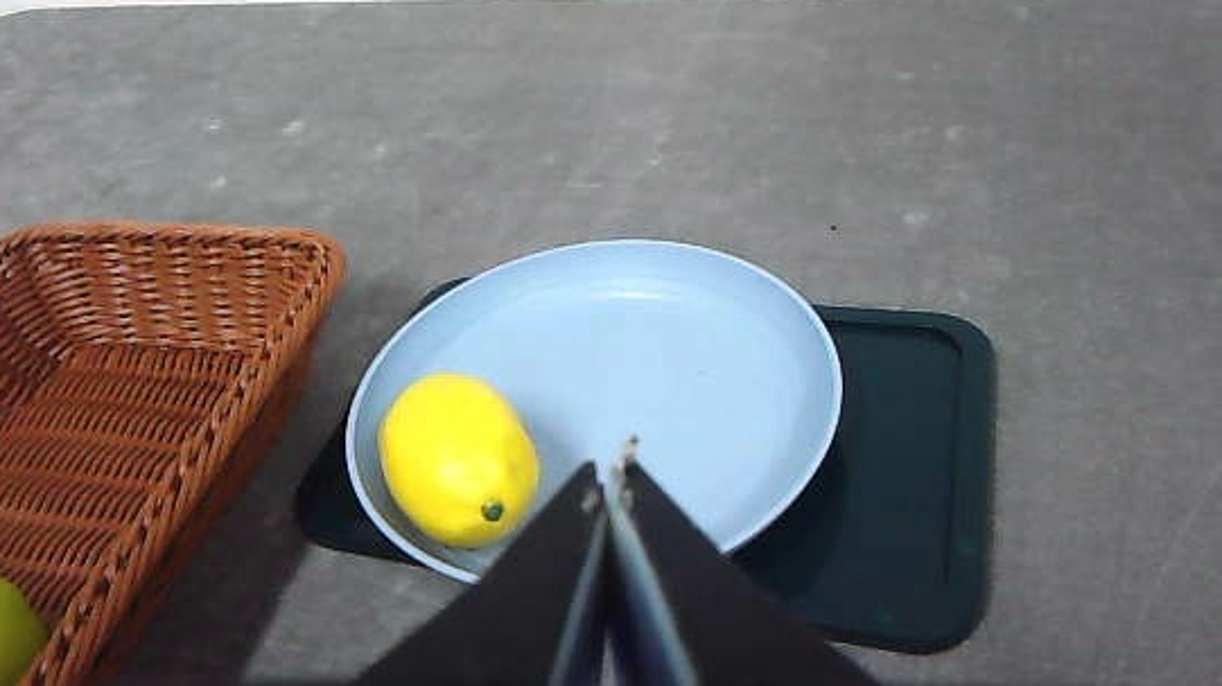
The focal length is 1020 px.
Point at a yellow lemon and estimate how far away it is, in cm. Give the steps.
Position in the image: (457, 452)
Edge pixels: (391, 493), (523, 427)
Span in pixels = sqrt((523 - 391)^2 + (493 - 427)^2) = 148 px
Physical span: about 5.1 cm
Distance = focal length * physical span / span in pixels = 1020 * 5.1 / 148 = 35.1 cm
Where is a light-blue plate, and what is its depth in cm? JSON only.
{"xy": [671, 346], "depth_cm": 44.5}
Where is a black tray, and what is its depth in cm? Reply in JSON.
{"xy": [873, 556], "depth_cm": 35.9}
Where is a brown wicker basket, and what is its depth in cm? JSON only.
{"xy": [89, 387], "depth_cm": 48.3}
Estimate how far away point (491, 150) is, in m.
0.624
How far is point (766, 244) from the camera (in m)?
0.514
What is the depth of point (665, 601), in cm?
9.2
